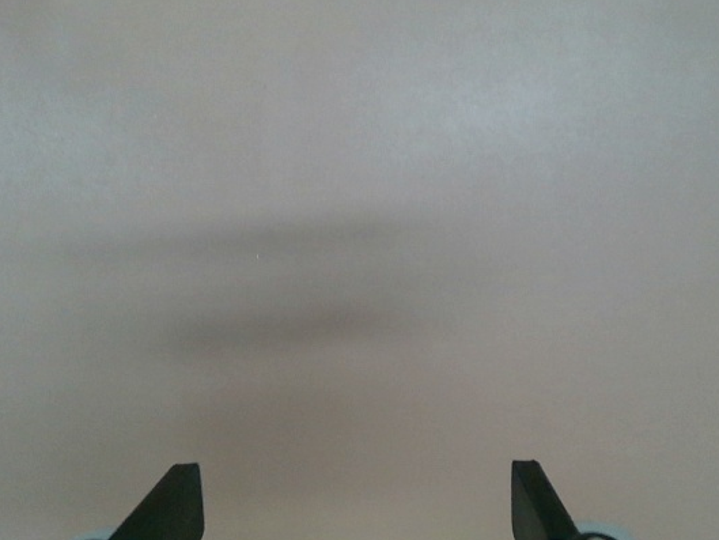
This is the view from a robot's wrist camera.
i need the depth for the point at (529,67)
53.4 centimetres.
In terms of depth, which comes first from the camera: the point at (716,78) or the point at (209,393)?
The point at (716,78).
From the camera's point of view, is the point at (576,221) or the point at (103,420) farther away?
The point at (103,420).
